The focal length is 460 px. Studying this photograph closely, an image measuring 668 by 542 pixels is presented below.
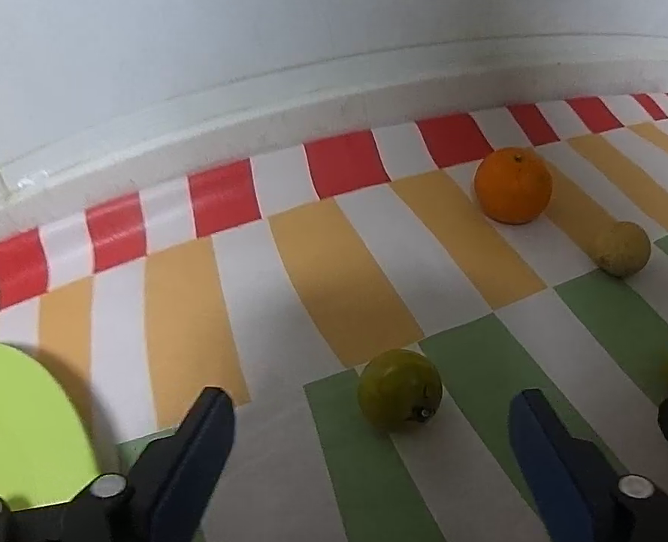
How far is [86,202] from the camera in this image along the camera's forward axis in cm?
24.0

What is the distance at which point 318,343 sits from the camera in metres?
0.185

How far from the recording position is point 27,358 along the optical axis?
0.164 m

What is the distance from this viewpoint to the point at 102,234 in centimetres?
24.1

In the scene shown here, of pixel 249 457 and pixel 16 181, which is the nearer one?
pixel 249 457

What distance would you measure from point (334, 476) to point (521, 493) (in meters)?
0.063

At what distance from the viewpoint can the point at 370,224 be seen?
0.237 m

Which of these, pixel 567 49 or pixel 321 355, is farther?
pixel 567 49

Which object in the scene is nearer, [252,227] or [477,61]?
[252,227]

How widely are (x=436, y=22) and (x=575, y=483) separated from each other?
28.3cm

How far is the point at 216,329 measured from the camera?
195 mm

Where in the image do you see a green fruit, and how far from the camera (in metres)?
(400, 400), 0.140 metres

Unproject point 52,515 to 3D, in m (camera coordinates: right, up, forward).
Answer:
(-0.056, -0.047, 0.069)

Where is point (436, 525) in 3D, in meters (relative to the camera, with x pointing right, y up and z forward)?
(0.031, -0.080, 0.126)

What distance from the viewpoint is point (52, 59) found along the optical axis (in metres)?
0.197

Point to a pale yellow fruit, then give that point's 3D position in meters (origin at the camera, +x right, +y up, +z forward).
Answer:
(621, 250), at (0.132, 0.010, 0.183)

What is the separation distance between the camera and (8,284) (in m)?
0.227

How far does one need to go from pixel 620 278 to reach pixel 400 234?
113 mm

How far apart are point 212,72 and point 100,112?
0.069 m
